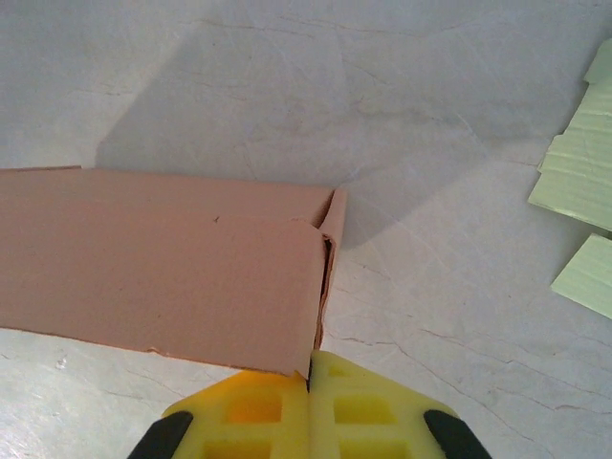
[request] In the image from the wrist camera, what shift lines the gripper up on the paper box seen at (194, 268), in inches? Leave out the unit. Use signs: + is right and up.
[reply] -1.0, 1.0
